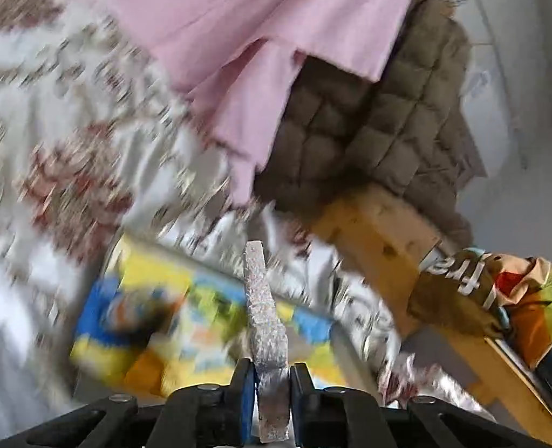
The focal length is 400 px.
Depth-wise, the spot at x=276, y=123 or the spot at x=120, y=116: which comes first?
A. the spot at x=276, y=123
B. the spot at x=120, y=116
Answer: B.
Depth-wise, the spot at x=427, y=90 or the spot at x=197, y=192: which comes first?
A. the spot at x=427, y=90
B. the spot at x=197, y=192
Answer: B.
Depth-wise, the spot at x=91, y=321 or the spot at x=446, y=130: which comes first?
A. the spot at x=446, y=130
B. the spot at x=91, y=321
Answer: B.
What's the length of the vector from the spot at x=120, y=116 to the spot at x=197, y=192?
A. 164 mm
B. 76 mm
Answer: A.
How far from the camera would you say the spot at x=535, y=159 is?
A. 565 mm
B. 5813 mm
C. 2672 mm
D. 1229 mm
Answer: C.
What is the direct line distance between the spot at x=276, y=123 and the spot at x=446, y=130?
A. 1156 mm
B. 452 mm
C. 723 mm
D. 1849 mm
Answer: B.
